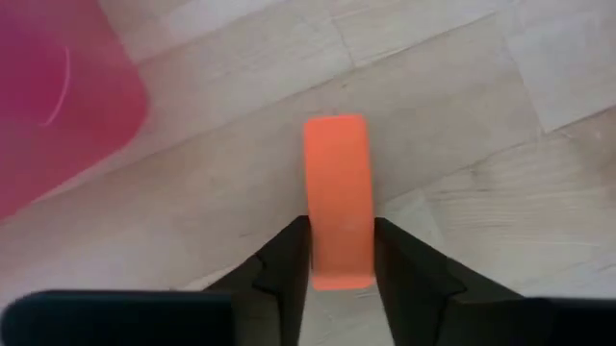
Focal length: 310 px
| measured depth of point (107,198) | 102 mm |
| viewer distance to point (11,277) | 104 mm |
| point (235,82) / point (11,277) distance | 100 mm |
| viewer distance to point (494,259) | 99 mm |
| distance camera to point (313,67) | 100 mm |
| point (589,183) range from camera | 99 mm |
